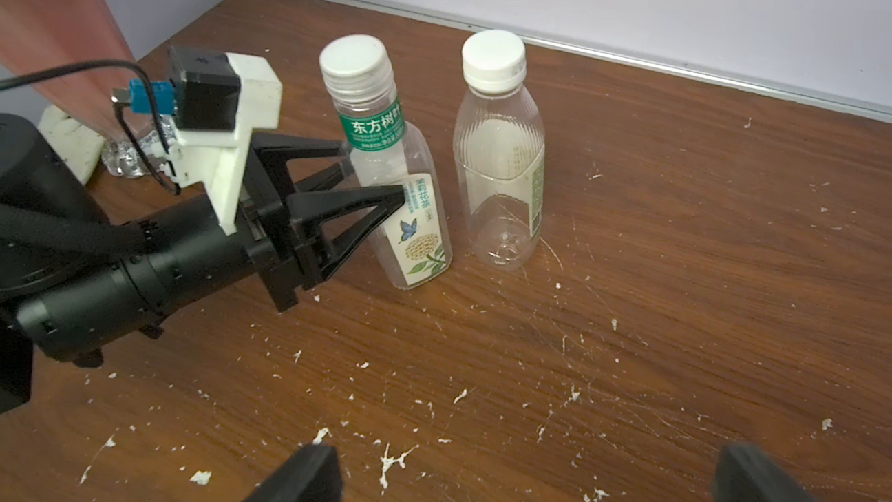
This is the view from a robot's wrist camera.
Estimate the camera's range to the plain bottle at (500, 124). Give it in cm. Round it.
about 32 cm
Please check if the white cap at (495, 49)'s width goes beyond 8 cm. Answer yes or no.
no
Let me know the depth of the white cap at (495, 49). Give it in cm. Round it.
about 30 cm
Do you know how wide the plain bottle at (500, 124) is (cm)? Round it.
about 7 cm
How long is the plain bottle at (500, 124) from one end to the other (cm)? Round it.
about 19 cm
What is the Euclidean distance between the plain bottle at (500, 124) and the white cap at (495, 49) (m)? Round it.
about 0.05 m
